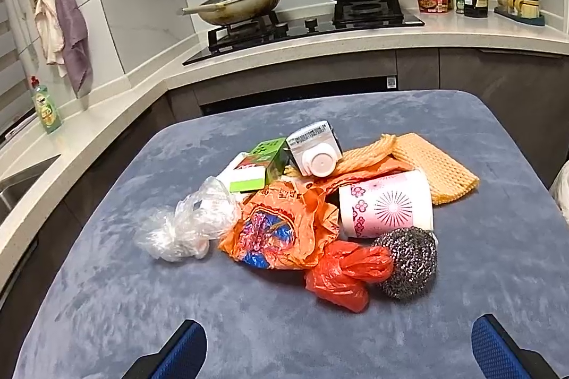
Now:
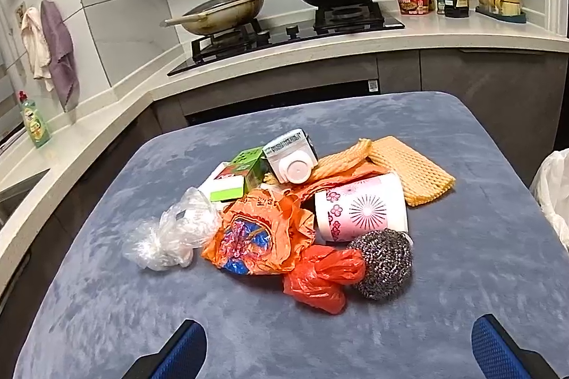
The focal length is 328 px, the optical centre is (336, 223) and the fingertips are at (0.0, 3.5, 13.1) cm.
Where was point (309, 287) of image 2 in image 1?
[333, 284]
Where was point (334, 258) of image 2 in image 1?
[361, 255]
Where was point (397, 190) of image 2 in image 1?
[424, 187]
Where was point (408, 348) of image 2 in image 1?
[431, 349]
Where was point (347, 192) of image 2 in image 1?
[373, 187]
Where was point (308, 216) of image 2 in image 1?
[333, 210]
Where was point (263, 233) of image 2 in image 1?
[285, 227]
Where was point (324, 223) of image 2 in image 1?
[348, 219]
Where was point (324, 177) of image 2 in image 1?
[349, 171]
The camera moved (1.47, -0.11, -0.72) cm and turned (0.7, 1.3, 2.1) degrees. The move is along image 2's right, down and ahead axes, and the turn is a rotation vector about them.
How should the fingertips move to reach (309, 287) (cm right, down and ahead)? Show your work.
Match in image 1: (333, 284)
Lens distortion: small
Without the rotation = (333, 284) rotated by (-0.7, -1.3, -2.1) degrees = (328, 288)
Disparity in x = 328 - 309 = 19 px
Pixels from centre = 328 - 336 = -8 px
Depth = (focal length × move right - pixels from centre × move ahead) / disparity = (328 × 1.47 - (-8) × (-0.72)) / 19 = (482.16 - 5.76) / 19 = 476.4 / 19 = 25.1 cm
Right of the camera = (x - centre x) × depth / focal length = (309 - 336) × 25.1 / 328 = -2.1 cm
Down from the camera = (y - centre y) × depth / focal length = (287 - 223) × 25.1 / 328 = 4.9 cm
Offset = (right, down, depth) - fingertips = (-2.1, 4.9, 25.1) - (0.0, 3.5, 13.1) = (-2.1, 1.4, 12.0) cm
If I closed now, would that point be between the fingertips? no
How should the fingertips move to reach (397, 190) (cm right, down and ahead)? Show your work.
Match in image 1: (424, 187)
Lens distortion: small
Without the rotation = (424, 187) rotated by (-0.7, -1.3, -2.1) degrees = (415, 188)
Disparity in x = 415 - 397 = 18 px
Pixels from centre = 415 - 336 = 79 px
Depth = (focal length × move right - pixels from centre × move ahead) / disparity = (328 × 1.47 - 79 × (-0.72)) / 18 = (482.16 - (-56.88)) / 18 = 539.04 / 18 = 29.9 cm
Right of the camera ≈ 5.7 cm
Down from the camera ≈ -3.1 cm
Offset = (right, down, depth) - fingertips = (5.7, -3.1, 29.9) - (0.0, 3.5, 13.1) = (5.7, -6.6, 16.8) cm
If I closed now, would that point be between the fingertips? no
